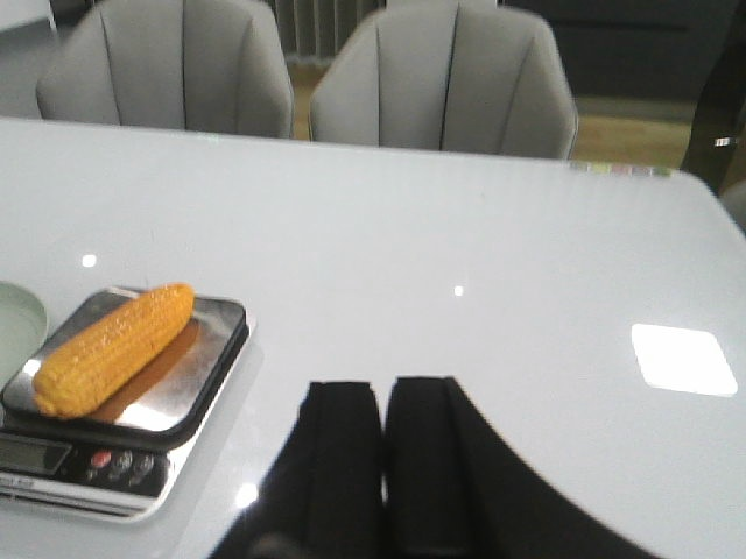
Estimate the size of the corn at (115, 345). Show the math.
Actual size: about 13.3 cm
Opposite edges: (40, 410), (187, 284)
Size in the image = sqrt((187 - 40)^2 + (410 - 284)^2) = 194 px
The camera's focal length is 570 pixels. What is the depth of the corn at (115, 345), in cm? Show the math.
Depth = focal length * actual size / size in the image = 570 * 13.3 / 194 = 39.1 cm
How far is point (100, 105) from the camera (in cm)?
116.6
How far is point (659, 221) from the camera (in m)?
0.708
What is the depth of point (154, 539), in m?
0.355
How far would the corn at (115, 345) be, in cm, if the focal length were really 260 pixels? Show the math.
Depth = focal length * actual size / size in the image = 260 * 13.3 / 194 = 17.8 cm
